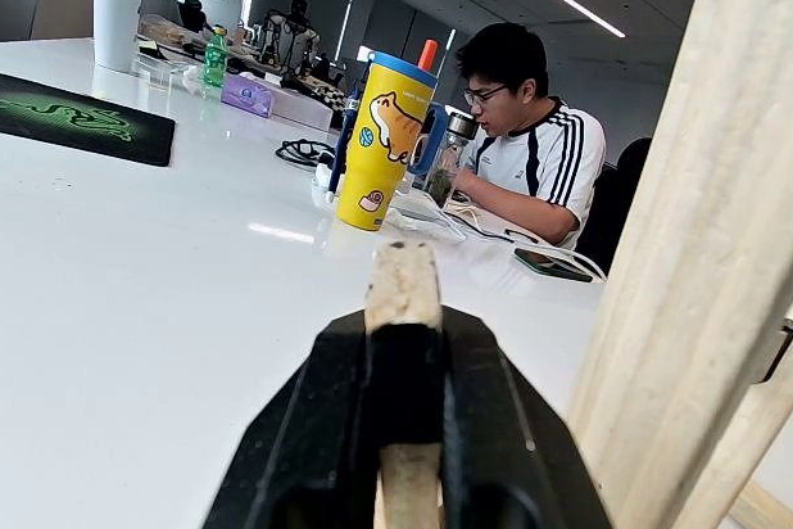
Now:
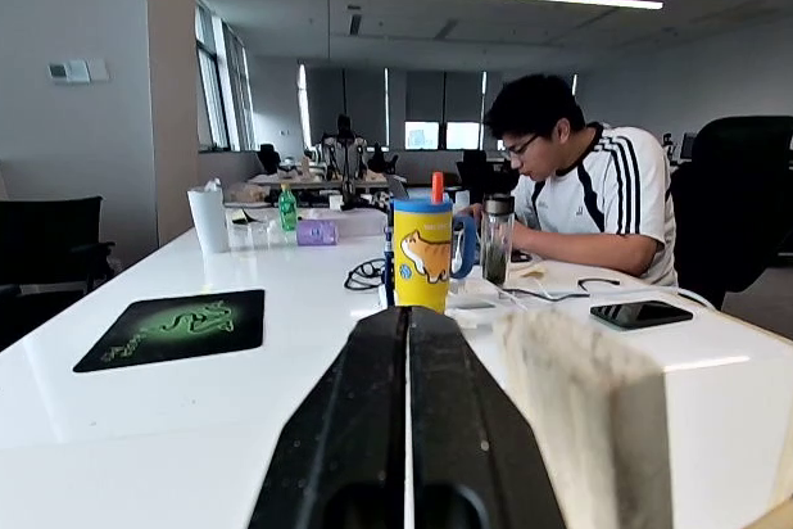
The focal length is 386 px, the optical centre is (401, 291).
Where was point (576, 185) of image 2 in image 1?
[524, 149]
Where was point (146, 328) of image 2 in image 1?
[8, 100]
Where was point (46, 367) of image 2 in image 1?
out of view
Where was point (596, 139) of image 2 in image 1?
[553, 111]
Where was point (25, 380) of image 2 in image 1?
out of view
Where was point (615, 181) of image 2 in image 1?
[559, 154]
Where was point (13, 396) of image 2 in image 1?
out of view
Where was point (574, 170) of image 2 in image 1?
[526, 134]
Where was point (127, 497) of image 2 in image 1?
out of view
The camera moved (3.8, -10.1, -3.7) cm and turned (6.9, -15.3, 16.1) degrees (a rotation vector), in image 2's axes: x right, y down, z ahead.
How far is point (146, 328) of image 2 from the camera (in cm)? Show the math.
In image 1: (8, 100)
Lens distortion: small
Corrected for the turn = (8, 100) rotated by (-6.9, 15.3, -16.1) degrees = (162, 262)
Shift in y = 262 - 328 = -66 px
Pixels from centre = 262 - 291 = -29 px
Depth = (focal length * move down - pixels from centre * move ahead) / shift = (386 * (-10.1) - (-29) * (-3.7)) / (-66) = (-3898.6 - 107.3) / (-66) = -4005.9 / (-66) = 60.7 cm
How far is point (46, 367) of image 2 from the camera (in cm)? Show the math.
In image 1: out of view, so can't triangulate
Estimated depth ~ 50.3 cm
